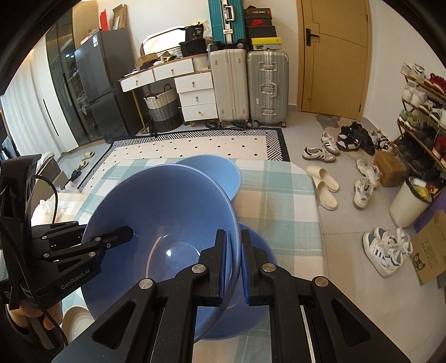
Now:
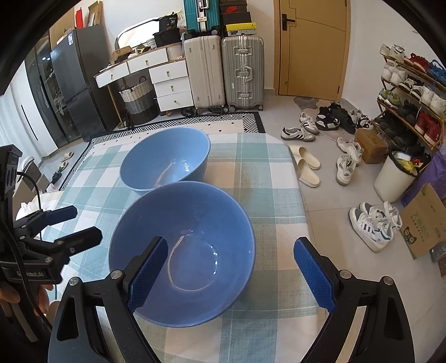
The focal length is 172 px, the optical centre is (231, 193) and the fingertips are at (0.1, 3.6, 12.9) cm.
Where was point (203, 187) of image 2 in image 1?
[233, 222]
